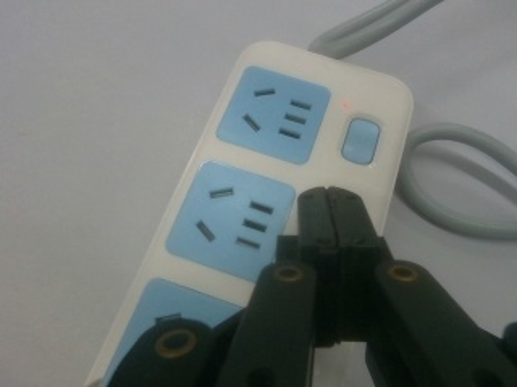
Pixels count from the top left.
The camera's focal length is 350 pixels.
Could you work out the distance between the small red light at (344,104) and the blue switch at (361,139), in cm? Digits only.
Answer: 1.6
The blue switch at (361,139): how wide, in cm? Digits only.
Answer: 1.0
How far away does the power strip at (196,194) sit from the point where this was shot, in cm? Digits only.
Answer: 11.7
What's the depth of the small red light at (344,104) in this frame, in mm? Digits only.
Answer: 131
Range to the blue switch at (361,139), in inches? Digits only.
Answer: 5.0
